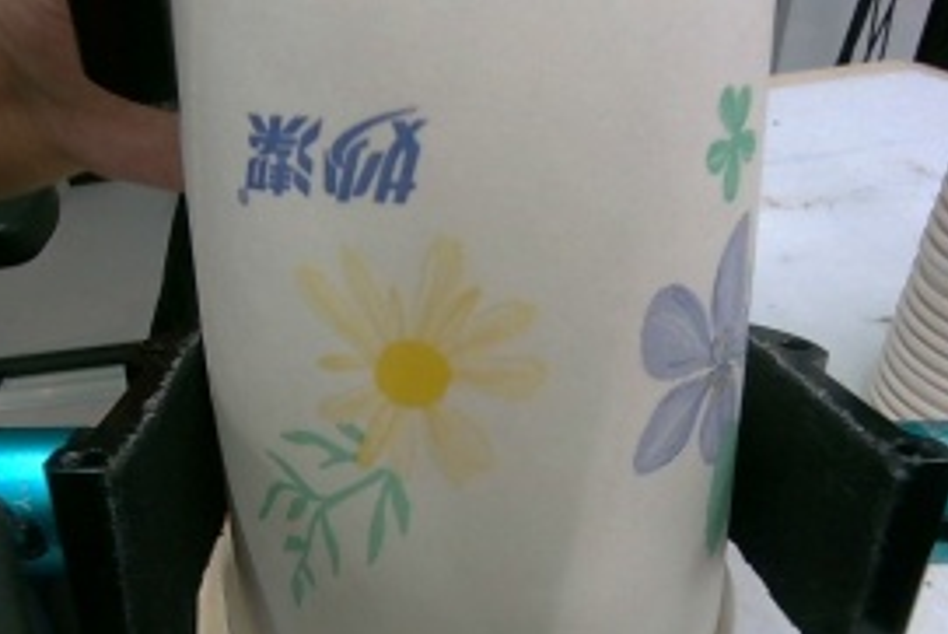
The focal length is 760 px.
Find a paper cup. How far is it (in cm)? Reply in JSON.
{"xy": [470, 162], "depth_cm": 6.8}
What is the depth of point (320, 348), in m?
0.08
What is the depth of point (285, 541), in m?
0.09
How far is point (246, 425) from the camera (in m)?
0.09
